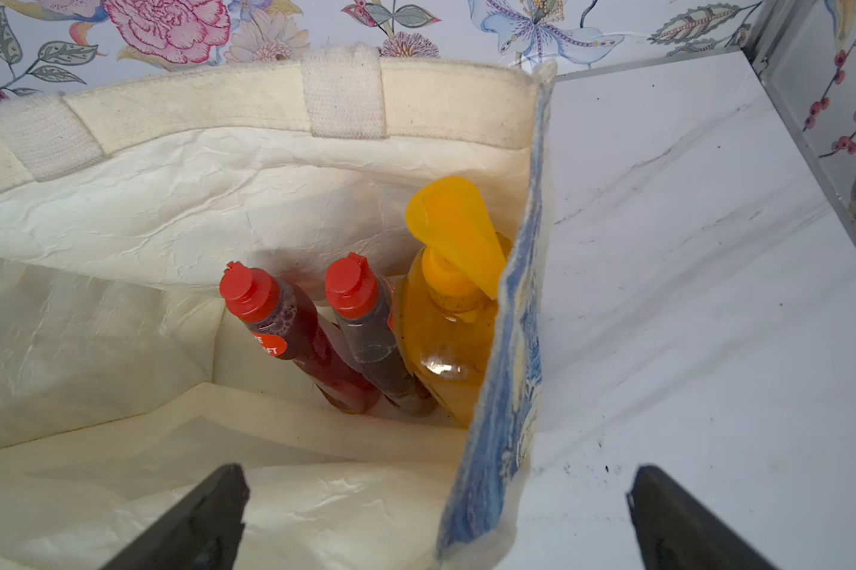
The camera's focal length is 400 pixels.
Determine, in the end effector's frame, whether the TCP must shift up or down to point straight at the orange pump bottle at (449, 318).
down
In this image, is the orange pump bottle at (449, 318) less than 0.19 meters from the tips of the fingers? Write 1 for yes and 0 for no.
1
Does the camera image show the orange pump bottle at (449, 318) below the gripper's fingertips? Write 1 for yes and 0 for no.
0
